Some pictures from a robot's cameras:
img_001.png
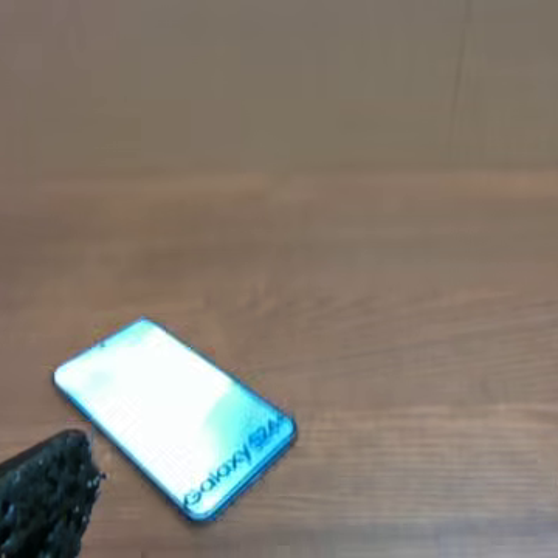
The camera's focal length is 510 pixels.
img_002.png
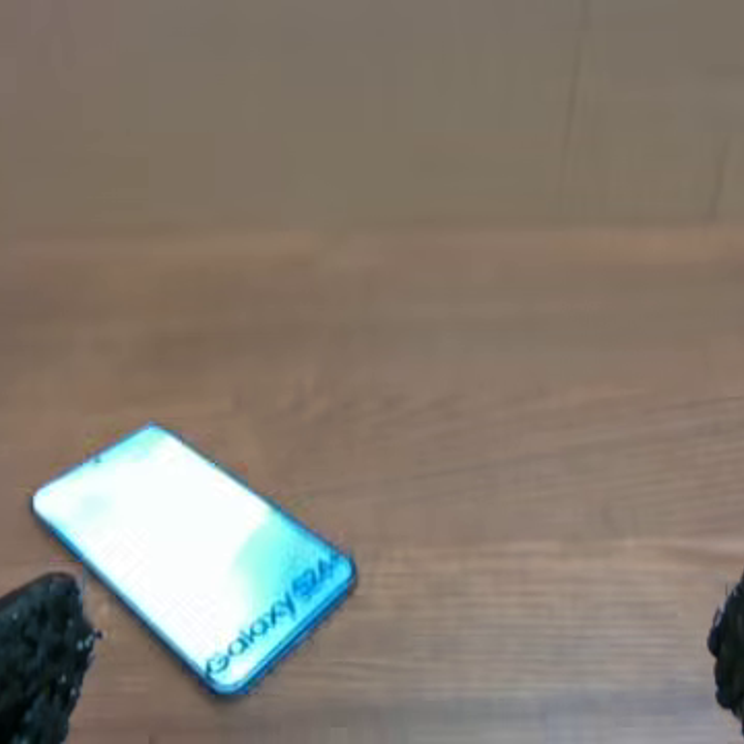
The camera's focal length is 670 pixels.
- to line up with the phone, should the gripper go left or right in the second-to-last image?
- Left.
